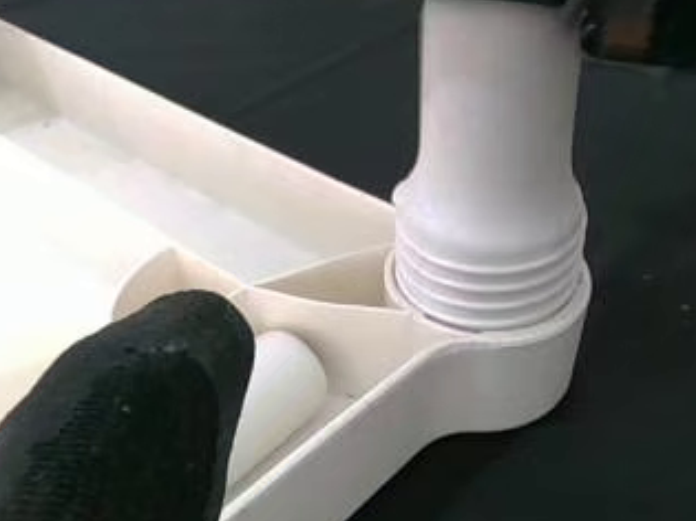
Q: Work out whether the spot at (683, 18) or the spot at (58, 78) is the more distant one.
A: the spot at (58, 78)
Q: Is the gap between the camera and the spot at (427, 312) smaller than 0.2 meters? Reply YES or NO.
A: NO
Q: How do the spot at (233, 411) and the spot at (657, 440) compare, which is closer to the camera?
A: the spot at (233, 411)
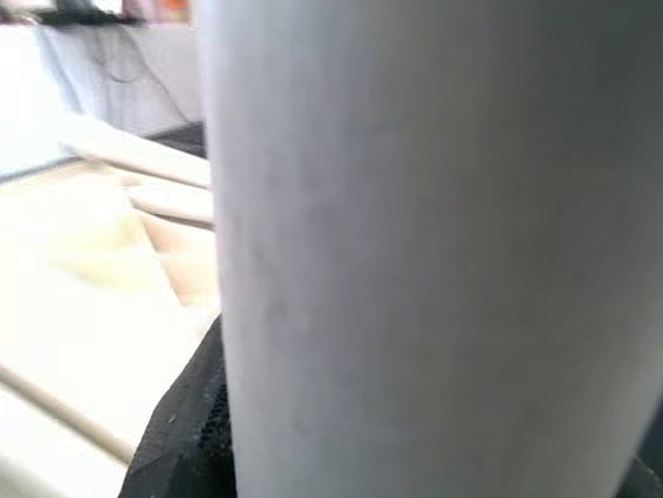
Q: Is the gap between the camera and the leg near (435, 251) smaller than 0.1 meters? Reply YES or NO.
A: YES
